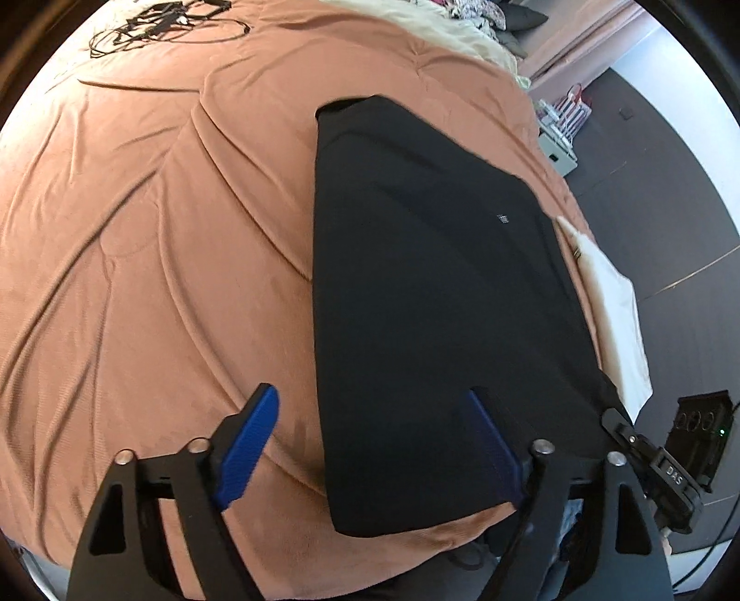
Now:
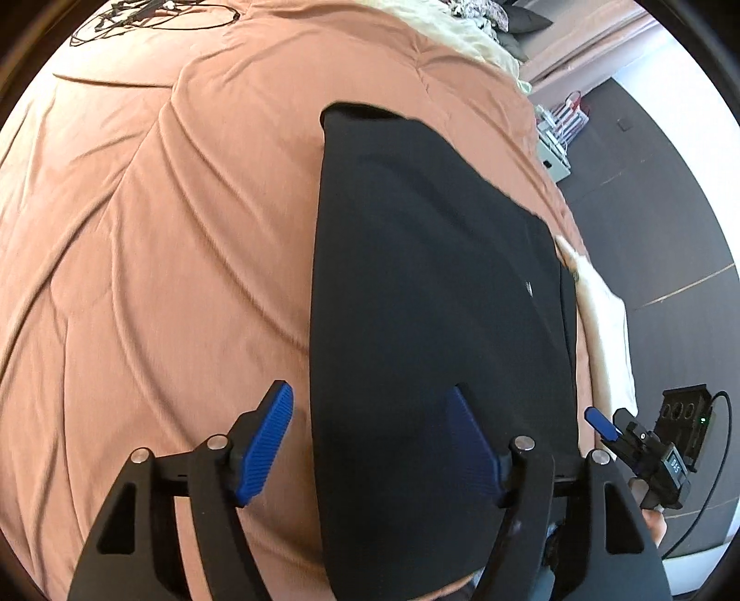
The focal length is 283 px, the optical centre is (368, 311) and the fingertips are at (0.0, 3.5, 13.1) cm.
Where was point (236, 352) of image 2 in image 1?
[262, 286]
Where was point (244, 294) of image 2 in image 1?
[270, 242]
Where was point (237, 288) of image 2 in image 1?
[263, 237]
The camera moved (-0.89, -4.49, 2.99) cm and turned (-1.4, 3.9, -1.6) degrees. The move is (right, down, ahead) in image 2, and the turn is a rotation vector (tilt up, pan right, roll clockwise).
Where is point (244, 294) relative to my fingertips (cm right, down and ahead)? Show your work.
Same point in image 1: (270, 242)
Lens distortion: small
Without the rotation = (270, 242) rotated by (1.4, -3.9, 1.6) degrees = (249, 230)
Shift in y = 230 − 294 = -64 px
Pixels from centre = 230 − 311 = -81 px
Depth = (focal length × move down − pixels from centre × move ahead) ÷ shift = (283 × (-4.49) − (-81) × 2.99) ÷ (-64) = (-1270.67 − (-242.19)) ÷ (-64) = -1028.48 ÷ (-64) = 16.1 cm
Right of the camera ≈ -7.5 cm
Down from the camera ≈ -1.0 cm
Offset = (right, down, depth) − fingertips = (-7.5, -1.0, 16.1) − (0.0, 3.5, 13.1) = (-7.5, -4.5, 3.0) cm
Between the fingers? no
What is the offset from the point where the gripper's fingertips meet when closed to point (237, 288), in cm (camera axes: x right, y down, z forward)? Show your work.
Same point in image 1: (263, 237)
Lens distortion: small
Without the rotation = (263, 237) rotated by (1.4, -3.9, 1.6) degrees = (242, 224)
Shift in y = 224 − 288 = -64 px
Pixels from centre = 224 − 311 = -87 px
Depth = (focal length × move down − pixels from centre × move ahead) ÷ shift = (283 × (-4.49) − (-87) × 2.99) ÷ (-64) = (-1270.67 − (-260.13)) ÷ (-64) = -1010.54 ÷ (-64) = 15.8 cm
Right of the camera ≈ -7.9 cm
Down from the camera ≈ -1.4 cm
Offset = (right, down, depth) − fingertips = (-7.9, -1.4, 15.8) − (0.0, 3.5, 13.1) = (-7.9, -4.9, 2.7) cm
Between the fingers? no
